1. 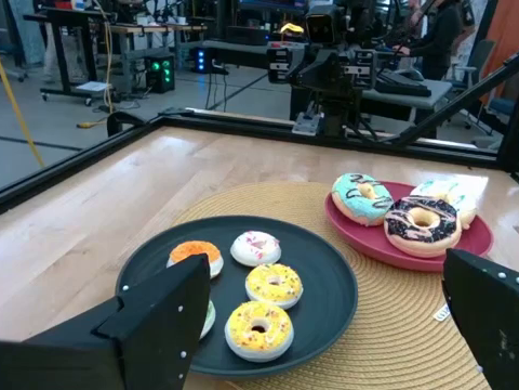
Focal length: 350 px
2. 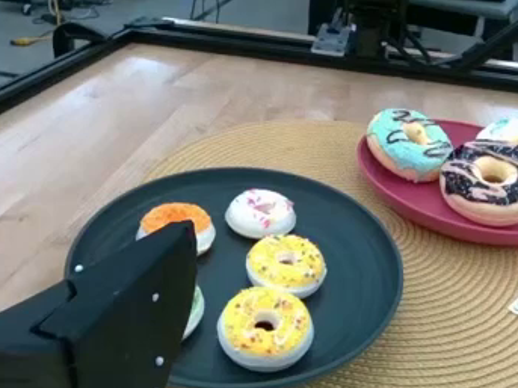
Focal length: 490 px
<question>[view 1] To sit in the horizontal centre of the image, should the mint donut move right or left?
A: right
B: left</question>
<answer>B</answer>
